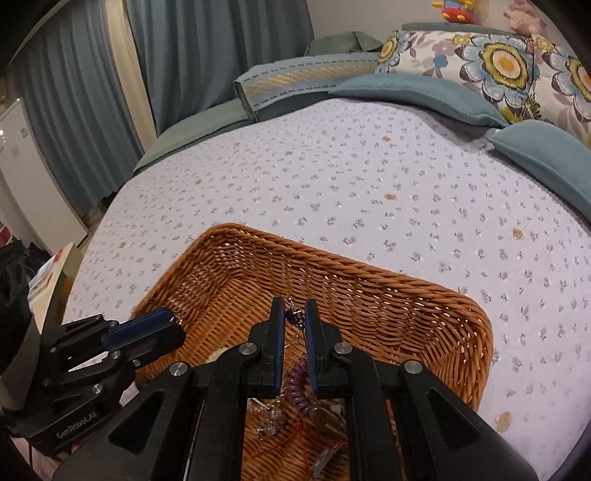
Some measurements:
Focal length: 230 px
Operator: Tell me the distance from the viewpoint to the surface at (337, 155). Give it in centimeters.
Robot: 44.1 centimeters
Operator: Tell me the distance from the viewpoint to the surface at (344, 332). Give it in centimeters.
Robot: 18.6 centimeters
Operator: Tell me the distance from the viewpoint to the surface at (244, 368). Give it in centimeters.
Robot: 7.0 centimeters
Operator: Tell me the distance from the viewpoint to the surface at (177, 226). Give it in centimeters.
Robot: 37.7 centimeters
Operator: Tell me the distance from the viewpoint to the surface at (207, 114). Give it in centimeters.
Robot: 136.6 centimeters
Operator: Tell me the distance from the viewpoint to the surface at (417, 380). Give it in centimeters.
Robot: 5.7 centimeters
